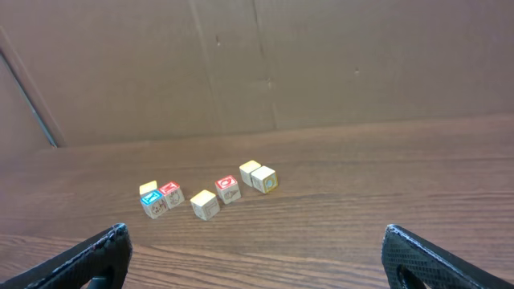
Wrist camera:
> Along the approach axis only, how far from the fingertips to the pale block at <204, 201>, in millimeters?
247
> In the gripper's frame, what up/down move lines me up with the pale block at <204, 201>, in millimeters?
down 169
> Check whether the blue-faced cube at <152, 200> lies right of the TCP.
no
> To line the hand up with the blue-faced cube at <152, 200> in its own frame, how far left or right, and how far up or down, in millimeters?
left 166; down 187
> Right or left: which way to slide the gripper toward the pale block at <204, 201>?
left
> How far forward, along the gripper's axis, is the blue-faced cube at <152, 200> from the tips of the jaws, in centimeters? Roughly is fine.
27
